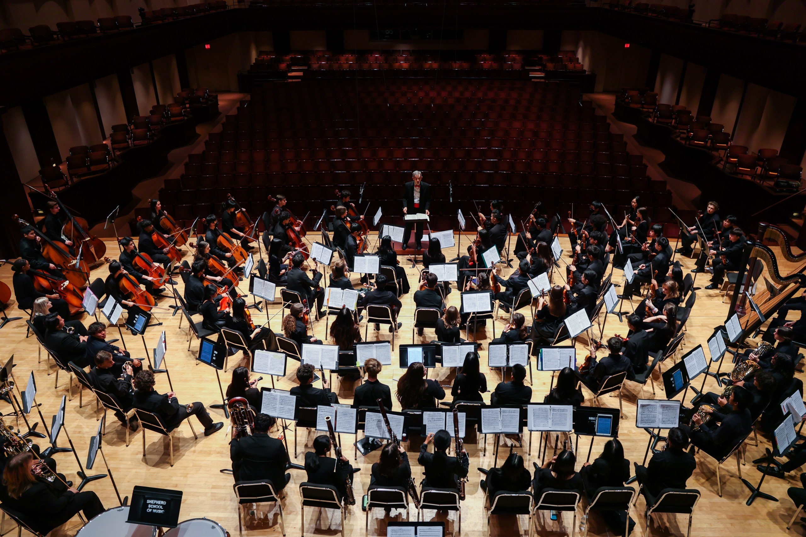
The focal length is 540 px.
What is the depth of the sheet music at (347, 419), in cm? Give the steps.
Edges: (345, 406), (345, 433)
Physical span ≈ 26.6 cm
Span in the image = 433 - 406 = 27 px
Depth = focal length * physical span / span in the image = 540 * 26.6 / 27 = 532.0 cm
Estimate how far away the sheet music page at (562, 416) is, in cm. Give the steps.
Edges: (561, 405), (561, 431)
Physical span ≈ 24.8 cm
Span in the image = 431 - 405 = 26 px
Depth = focal length * physical span / span in the image = 540 * 24.8 / 26 = 515.1 cm
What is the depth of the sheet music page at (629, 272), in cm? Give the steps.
Edges: (626, 262), (632, 282)
Physical span ≈ 32.1 cm
Span in the image = sqrt((632 - 626)^2 + (282 - 262)^2) = 21 px
Depth = focal length * physical span / span in the image = 540 * 32.1 / 21 = 825.4 cm
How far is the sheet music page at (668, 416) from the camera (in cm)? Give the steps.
Edges: (669, 400), (669, 428)
Physical span ≈ 26.6 cm
Span in the image = 428 - 400 = 28 px
Depth = focal length * physical span / span in the image = 540 * 26.6 / 28 = 513.0 cm
